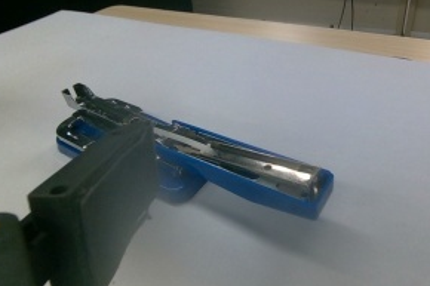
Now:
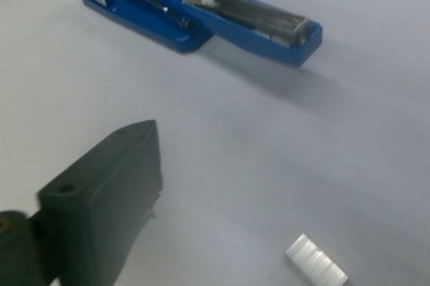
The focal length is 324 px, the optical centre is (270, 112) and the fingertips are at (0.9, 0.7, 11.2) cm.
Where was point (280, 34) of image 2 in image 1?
[289, 184]
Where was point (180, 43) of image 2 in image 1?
[172, 193]
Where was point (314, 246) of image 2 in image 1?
out of view
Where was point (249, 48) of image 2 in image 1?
[254, 198]
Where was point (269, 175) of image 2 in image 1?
out of view
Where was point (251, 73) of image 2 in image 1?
[253, 223]
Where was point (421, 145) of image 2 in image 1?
out of view
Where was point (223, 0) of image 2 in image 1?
[221, 148]
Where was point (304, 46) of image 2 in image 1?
[319, 197]
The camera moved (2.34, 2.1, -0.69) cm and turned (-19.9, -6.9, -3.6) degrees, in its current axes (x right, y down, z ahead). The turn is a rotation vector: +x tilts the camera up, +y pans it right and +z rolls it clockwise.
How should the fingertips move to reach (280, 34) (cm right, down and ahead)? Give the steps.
Match in image 1: (289, 184)
Lens distortion: small
With the camera's turn undone = (289, 184) rotated by (19.9, 6.9, 3.6) degrees = (327, 73)
Shift in x = 327 - 280 = 47 px
Pixels from centre = 327 - 270 = 57 px
Depth = (focal length · move right - pixels from centre · move ahead) / shift = (324 · 2.34 - 57 · (-0.69)) / 47 = (758.16 - (-39.33)) / 47 = 797.49 / 47 = 17.0 cm
Right of the camera = (x - centre x) · depth / focal length = (280 - 270) · 17.0 / 324 = 0.5 cm
Down from the camera = (y - centre y) · depth / focal length = (34 - 112) · 17.0 / 324 = -4.1 cm
From the fingertips = (right, down, depth) - fingertips = (0.5, -4.1, 17.0) - (0.9, 0.7, 11.2) = (-0.4, -4.8, 5.8) cm
If I closed now, would that point be between the fingertips? no
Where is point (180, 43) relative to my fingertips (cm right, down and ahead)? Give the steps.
Match in image 1: (172, 193)
Lens distortion: small
With the camera's turn undone = (172, 193) rotated by (19.9, 6.9, 3.6) degrees = (214, 73)
Shift in x = 214 - 180 = 34 px
Pixels from centre = 214 - 270 = -56 px
Depth = (focal length · move right - pixels from centre · move ahead) / shift = (324 · 2.34 - (-56) · (-0.69)) / 34 = (758.16 - 38.64) / 34 = 719.52 / 34 = 21.2 cm
Right of the camera = (x - centre x) · depth / focal length = (180 - 270) · 21.2 / 324 = -5.9 cm
Down from the camera = (y - centre y) · depth / focal length = (43 - 112) · 21.2 / 324 = -4.5 cm
From the fingertips = (right, down, depth) - fingertips = (-5.9, -4.5, 21.2) - (0.9, 0.7, 11.2) = (-6.8, -5.2, 10.0) cm
If I closed now, would that point be between the fingertips? no
